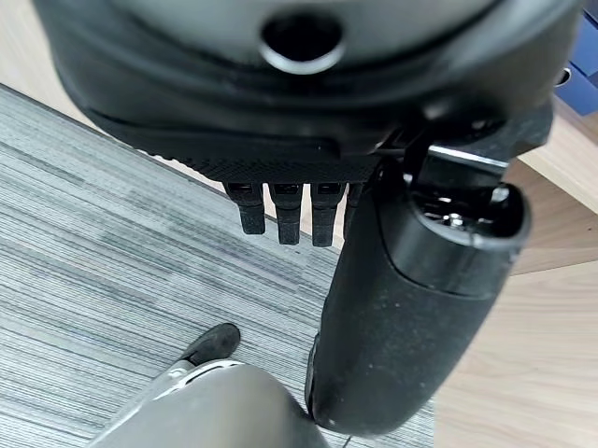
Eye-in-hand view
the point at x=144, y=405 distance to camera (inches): 5.5
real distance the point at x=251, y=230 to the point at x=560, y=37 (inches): 6.1
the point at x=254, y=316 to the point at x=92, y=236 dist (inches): 14.3
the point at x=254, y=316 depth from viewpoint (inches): 24.9
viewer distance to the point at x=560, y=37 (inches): 1.5
